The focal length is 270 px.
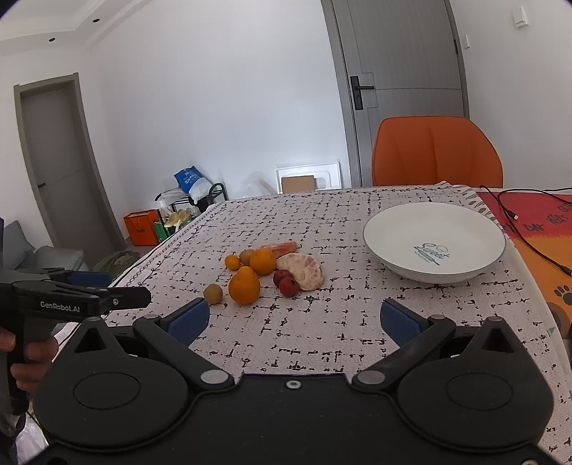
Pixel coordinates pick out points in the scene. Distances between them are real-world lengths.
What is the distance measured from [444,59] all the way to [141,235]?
117.67 inches

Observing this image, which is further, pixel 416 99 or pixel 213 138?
pixel 213 138

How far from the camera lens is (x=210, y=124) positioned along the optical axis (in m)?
1.877

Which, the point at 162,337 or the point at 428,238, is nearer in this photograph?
the point at 162,337

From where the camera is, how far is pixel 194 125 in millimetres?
1906

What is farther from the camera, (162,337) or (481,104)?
(481,104)

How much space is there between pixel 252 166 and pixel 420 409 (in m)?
2.039

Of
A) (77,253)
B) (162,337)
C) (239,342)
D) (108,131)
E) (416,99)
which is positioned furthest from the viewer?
(108,131)

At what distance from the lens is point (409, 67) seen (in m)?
1.350

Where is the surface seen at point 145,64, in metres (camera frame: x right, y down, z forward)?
(-1.290, -1.496, 1.701)

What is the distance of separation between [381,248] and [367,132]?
151.3cm

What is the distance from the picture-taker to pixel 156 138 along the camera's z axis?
202.1 cm

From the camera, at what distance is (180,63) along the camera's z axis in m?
1.664

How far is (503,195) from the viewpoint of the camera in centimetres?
47.4

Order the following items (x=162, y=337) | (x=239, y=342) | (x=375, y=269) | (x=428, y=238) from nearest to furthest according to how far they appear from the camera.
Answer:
(x=162, y=337) → (x=239, y=342) → (x=375, y=269) → (x=428, y=238)

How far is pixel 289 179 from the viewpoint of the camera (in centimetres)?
189.3

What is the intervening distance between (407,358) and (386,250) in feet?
1.021

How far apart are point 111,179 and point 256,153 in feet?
5.564

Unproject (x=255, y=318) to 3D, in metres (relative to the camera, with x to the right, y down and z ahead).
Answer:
(-0.044, 0.095, 0.300)

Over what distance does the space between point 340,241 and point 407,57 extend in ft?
5.283

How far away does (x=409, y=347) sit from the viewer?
68mm

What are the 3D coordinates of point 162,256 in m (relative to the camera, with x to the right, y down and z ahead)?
(-0.258, 0.039, 0.484)

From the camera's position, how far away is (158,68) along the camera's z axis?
5.590 feet
